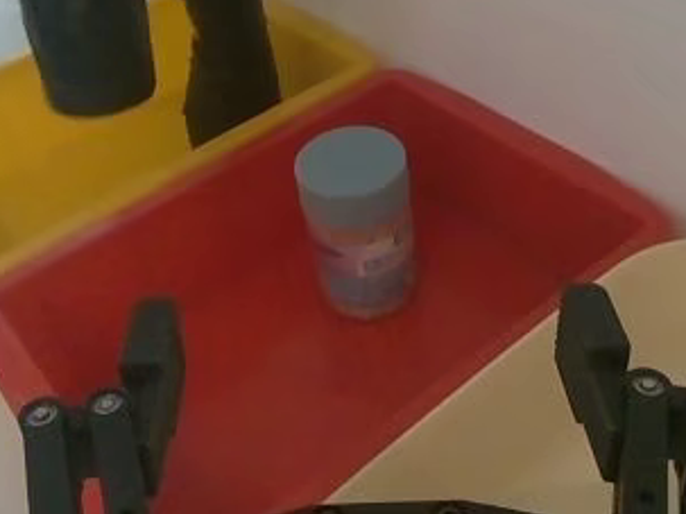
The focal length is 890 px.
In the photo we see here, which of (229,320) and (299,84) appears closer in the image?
(229,320)

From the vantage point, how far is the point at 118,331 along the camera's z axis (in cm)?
42.5

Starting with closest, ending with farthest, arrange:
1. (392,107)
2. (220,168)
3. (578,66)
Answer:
(578,66) → (220,168) → (392,107)

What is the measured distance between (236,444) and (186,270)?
0.296ft

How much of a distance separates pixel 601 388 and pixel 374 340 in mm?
260

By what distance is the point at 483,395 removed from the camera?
0.310 m

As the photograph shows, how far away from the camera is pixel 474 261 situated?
441 mm

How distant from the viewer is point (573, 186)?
38.4cm

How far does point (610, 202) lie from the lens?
0.370 metres

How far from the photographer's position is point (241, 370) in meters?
0.416

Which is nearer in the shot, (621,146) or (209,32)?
(621,146)

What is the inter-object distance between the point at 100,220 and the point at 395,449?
0.604 feet

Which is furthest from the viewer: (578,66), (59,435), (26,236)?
(26,236)

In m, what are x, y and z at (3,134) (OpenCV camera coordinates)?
(-0.205, -0.074, 0.528)

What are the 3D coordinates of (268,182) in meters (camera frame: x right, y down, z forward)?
(-0.037, -0.037, 0.438)

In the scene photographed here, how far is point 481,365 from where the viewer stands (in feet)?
1.046

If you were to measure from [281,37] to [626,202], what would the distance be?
0.242m

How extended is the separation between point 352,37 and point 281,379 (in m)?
0.201

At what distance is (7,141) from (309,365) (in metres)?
0.252

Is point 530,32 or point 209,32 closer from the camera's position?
point 530,32

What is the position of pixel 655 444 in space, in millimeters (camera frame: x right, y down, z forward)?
(49, 29, 144)

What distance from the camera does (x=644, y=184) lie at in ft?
1.228

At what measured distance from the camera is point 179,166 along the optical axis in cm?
42.3
